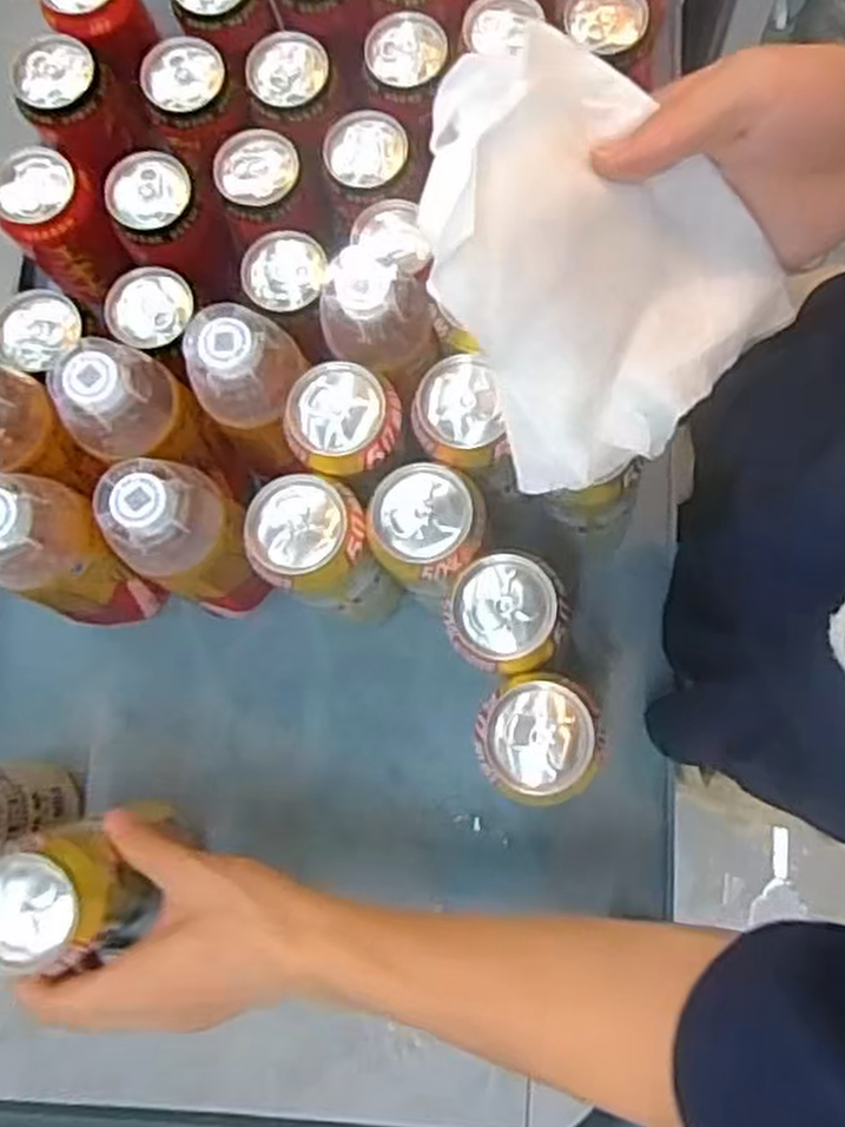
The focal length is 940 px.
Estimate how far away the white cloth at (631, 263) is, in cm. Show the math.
Edges: (462, 55), (652, 459)
Real span ≈ 16.9 cm
Span in pixels = √((652 − 462)² + (459 − 55)²) = 446 px
Depth = focal length × real span ÷ span in pixels = 940 × 16.9 ÷ 446 = 35.6 cm
